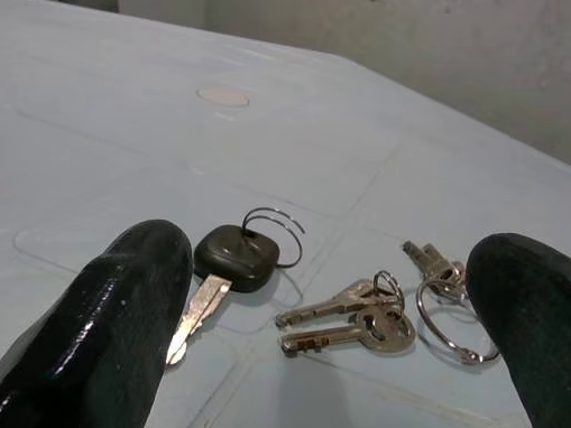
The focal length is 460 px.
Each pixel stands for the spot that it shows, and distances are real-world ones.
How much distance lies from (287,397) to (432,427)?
0.162 feet

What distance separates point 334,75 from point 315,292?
587 millimetres

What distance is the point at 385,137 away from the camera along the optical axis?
0.433 m

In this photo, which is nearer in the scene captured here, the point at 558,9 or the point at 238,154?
the point at 238,154

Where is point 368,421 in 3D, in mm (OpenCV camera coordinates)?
(27, 67, 145)

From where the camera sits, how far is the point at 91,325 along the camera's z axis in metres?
0.064

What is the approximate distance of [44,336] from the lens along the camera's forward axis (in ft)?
0.206

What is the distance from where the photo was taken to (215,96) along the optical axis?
0.417 m

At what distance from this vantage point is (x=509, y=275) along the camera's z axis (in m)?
0.086

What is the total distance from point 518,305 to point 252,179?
8.22 inches

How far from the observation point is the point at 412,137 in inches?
18.11

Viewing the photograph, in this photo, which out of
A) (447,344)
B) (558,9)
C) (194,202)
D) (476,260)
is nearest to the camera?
(476,260)

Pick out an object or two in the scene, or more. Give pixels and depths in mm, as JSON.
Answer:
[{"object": "black-headed key", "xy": [228, 262], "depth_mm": 184}]

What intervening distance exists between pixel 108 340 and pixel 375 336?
13.3 cm

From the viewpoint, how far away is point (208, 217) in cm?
22.7

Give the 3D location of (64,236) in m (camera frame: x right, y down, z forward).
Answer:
(-0.090, 0.009, 0.188)

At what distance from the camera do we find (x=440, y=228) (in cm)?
28.1

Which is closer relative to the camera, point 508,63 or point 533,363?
point 533,363
